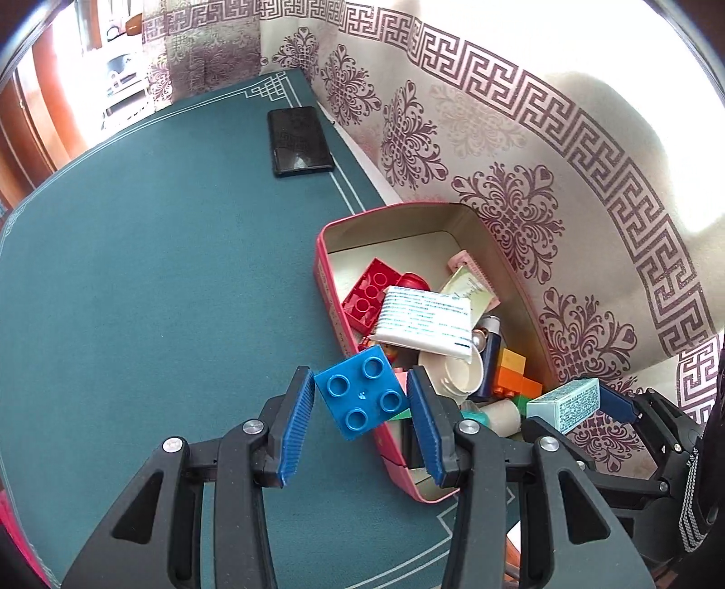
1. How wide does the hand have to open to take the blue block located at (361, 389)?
31 mm
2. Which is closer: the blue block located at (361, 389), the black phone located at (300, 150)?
The blue block
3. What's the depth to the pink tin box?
306 mm
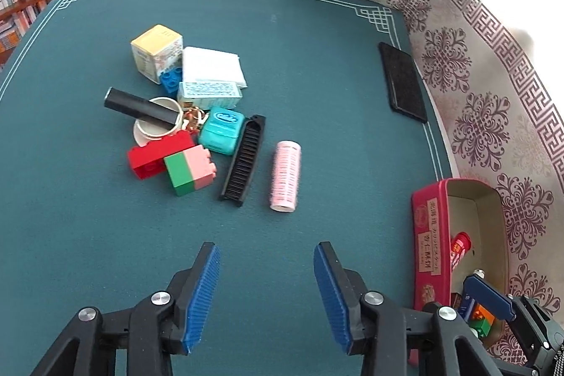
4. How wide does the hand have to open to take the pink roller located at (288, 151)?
26 mm
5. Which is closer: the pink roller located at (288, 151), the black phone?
The pink roller
